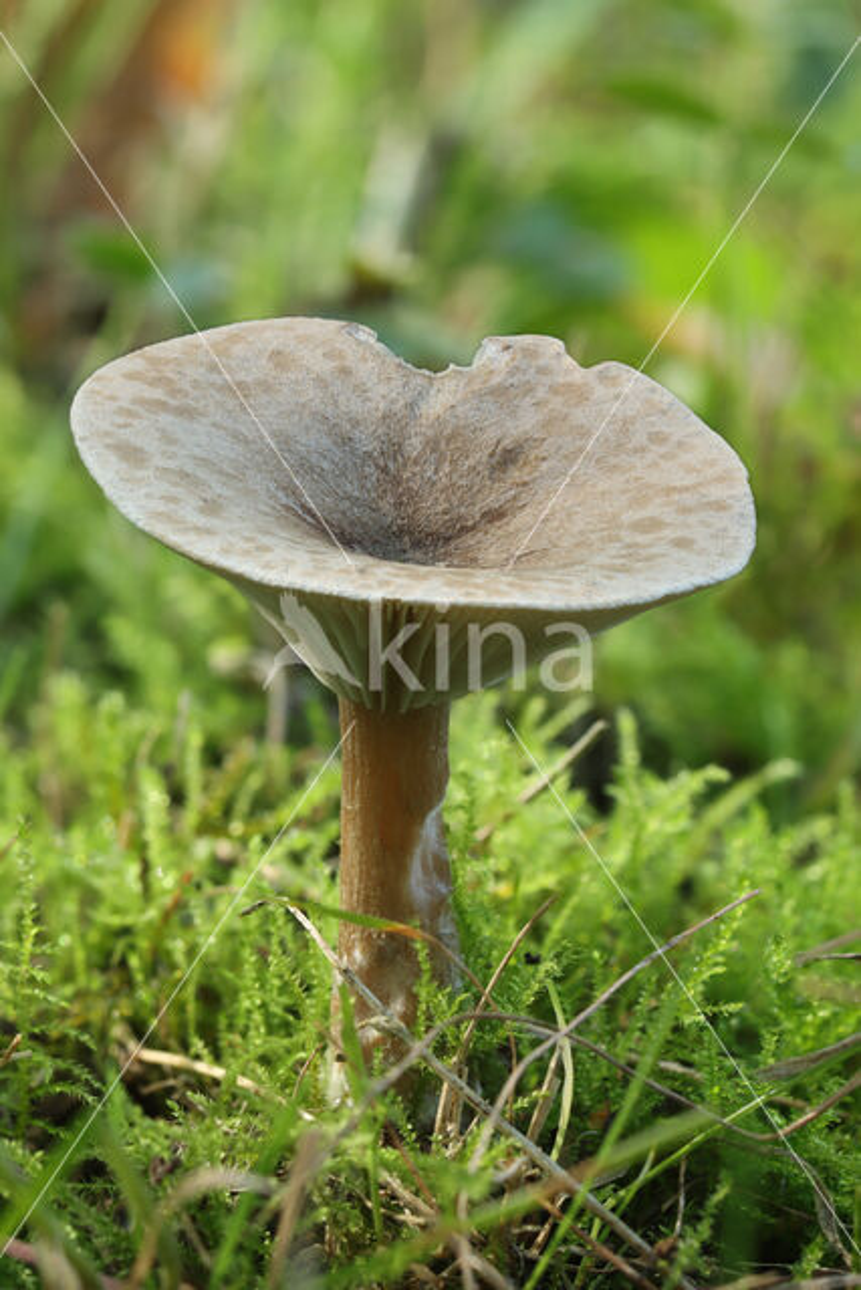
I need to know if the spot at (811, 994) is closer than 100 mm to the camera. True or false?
false
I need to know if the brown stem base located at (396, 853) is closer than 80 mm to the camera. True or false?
false
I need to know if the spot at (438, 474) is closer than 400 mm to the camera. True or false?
true
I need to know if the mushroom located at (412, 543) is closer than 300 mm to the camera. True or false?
true
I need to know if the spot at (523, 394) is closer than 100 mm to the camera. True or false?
false
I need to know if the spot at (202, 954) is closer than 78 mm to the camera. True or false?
false
